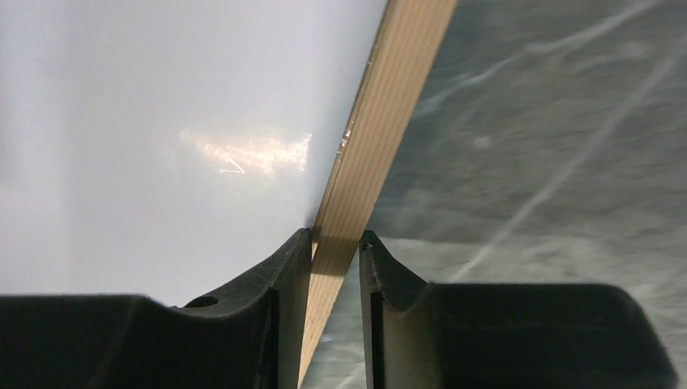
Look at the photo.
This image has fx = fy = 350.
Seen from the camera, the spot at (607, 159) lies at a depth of 13.1 cm.
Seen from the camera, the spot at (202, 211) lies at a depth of 16.1 cm.
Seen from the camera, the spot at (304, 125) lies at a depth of 13.8 cm.
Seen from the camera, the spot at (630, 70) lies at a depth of 11.6 cm.
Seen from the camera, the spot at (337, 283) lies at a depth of 15.0 cm.
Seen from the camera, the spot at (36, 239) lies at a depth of 18.0 cm.
